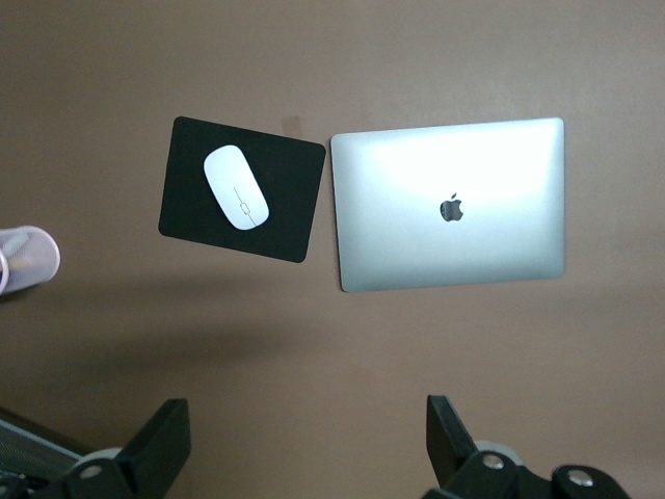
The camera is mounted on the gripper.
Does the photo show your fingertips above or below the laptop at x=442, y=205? Below
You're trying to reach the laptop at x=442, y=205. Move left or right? Right
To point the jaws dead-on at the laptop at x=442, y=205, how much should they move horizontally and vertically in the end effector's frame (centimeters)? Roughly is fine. Right: 15 centimetres; up: 9 centimetres
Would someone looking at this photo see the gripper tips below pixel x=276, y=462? No
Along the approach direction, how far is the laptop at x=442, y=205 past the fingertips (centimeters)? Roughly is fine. Approx. 38 centimetres
